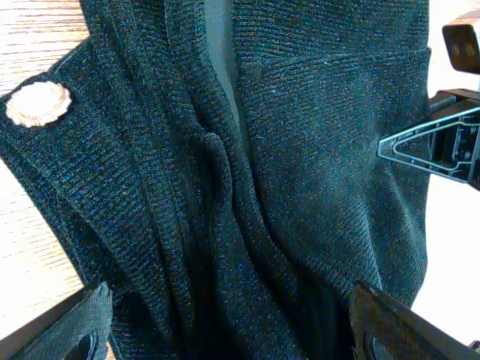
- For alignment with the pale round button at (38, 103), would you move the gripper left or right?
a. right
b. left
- b.
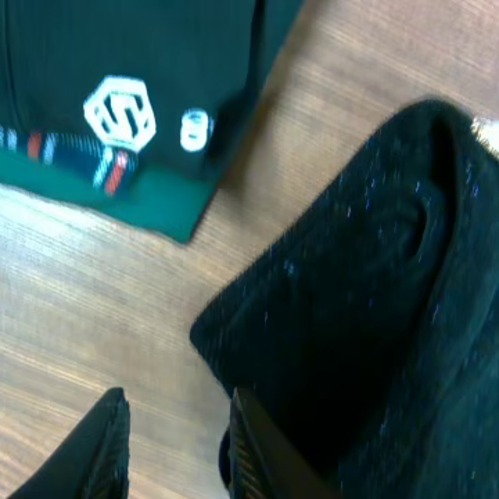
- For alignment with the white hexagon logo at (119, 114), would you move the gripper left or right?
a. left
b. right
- a.
